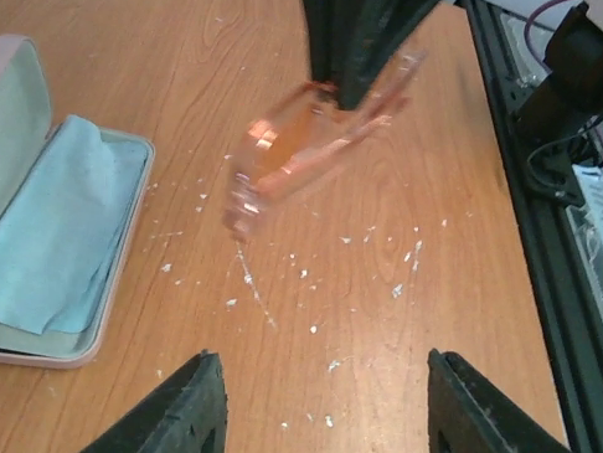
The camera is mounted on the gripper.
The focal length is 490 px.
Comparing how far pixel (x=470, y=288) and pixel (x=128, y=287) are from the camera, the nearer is pixel (x=128, y=287).
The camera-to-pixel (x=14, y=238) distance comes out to 27 centimeters.
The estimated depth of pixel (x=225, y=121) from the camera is 40 centimeters.
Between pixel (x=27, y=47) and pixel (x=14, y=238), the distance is 11 centimeters.
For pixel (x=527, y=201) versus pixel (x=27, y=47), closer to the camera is pixel (x=27, y=47).
